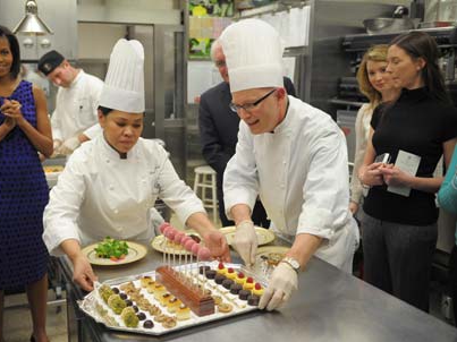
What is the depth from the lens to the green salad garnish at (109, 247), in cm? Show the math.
Edge pixels: (96, 246), (128, 252)
Real span across the view ≈ 11.6 cm
Span in the image = √((128 − 96)² + (252 − 246)²) = 33 px
Focal length ≈ 500 px
Distance from the camera = focal length × real span ÷ span in the image = 500 × 11.6 ÷ 33 = 175.8 cm
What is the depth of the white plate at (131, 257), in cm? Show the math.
Edge pixels: (84, 254), (147, 249)
Real span across the view ≈ 23.0 cm
Span in the image = √((147 − 84)² + (254 − 249)²) = 63 px
Distance from the camera = focal length × real span ÷ span in the image = 500 × 23.0 ÷ 63 = 182.5 cm
